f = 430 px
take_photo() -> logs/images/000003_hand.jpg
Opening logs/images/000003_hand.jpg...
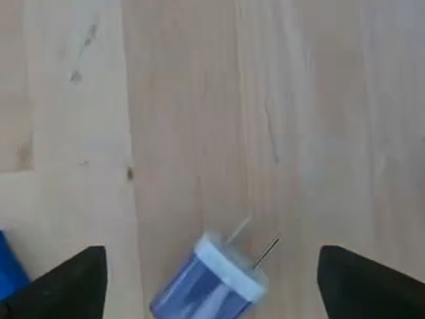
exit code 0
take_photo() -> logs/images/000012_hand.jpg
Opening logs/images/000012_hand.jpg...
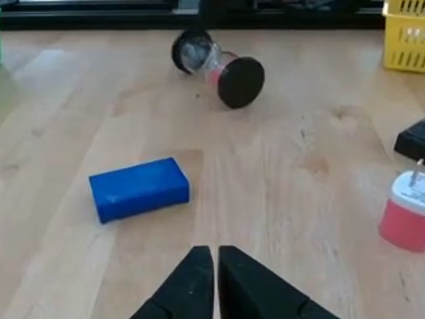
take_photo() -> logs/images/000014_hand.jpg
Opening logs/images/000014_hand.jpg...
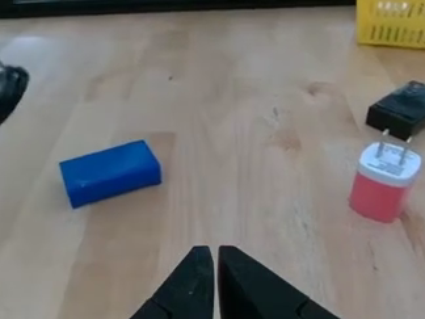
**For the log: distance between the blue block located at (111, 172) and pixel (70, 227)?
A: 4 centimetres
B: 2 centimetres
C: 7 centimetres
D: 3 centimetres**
A

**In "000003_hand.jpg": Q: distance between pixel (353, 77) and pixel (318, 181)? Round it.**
4 centimetres

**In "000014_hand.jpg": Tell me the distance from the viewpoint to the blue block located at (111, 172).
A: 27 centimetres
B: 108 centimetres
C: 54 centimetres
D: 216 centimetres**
A

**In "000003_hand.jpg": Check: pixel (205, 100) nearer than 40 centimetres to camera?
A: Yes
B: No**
A

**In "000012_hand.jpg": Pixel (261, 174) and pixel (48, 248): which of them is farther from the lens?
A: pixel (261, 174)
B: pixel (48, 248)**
A

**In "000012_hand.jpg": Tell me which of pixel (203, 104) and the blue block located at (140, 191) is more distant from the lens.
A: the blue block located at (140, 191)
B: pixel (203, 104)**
B

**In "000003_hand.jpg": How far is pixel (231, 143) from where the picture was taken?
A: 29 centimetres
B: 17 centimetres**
B

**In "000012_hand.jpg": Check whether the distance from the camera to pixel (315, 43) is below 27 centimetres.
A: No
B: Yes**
A

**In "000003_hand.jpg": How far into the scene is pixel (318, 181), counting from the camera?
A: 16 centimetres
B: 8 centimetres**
A

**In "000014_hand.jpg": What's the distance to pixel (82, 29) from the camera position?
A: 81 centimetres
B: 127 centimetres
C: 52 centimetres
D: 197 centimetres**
C

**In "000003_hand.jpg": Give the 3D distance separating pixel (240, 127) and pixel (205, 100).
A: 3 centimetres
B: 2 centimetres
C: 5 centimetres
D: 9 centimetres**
B

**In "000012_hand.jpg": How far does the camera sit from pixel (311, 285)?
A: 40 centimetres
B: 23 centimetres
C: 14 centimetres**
B

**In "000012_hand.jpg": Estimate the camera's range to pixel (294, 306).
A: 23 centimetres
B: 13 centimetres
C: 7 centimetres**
C

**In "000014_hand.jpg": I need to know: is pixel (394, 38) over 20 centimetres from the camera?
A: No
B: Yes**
B

